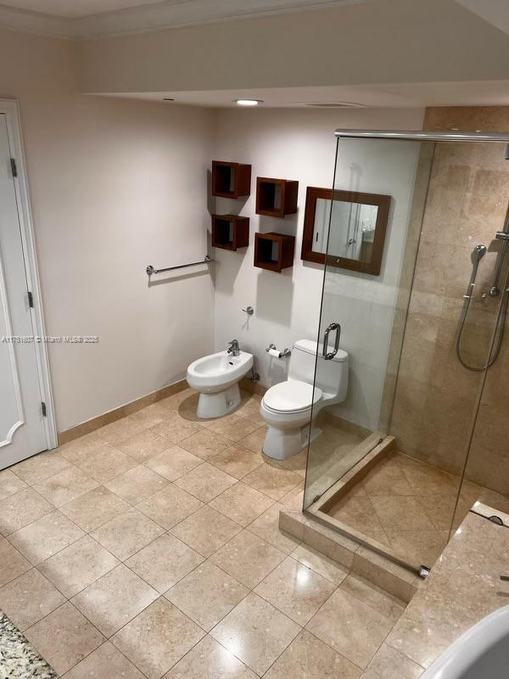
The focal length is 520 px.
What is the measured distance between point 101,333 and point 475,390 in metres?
2.43

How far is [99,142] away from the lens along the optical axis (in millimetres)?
3248

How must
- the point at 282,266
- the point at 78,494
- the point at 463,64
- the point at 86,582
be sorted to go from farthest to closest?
the point at 282,266 → the point at 78,494 → the point at 86,582 → the point at 463,64

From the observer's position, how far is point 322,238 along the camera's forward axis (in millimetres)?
3516

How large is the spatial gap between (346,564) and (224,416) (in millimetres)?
1666

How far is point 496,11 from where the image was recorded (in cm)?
108

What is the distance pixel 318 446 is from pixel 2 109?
2491 mm

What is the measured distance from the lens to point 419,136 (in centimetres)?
213

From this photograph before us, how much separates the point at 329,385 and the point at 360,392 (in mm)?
220

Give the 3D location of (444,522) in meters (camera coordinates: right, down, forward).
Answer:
(0.99, 0.95, 2.68)

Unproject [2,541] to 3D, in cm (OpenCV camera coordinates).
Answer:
(-133, 107, 273)

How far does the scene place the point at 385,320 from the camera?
3.10 metres

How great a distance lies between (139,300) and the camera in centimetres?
380

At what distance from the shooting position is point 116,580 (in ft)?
8.25

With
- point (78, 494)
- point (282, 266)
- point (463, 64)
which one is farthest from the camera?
point (282, 266)

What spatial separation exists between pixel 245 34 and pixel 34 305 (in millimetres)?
1950

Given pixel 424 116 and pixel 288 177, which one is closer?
pixel 424 116

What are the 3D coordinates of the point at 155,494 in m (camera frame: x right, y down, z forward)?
(-0.60, 0.94, 3.14)

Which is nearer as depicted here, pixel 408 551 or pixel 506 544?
pixel 506 544

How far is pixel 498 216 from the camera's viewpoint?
2627 mm

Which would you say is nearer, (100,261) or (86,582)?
(86,582)

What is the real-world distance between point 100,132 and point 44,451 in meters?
2.12

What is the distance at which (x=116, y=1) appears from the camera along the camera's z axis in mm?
2258
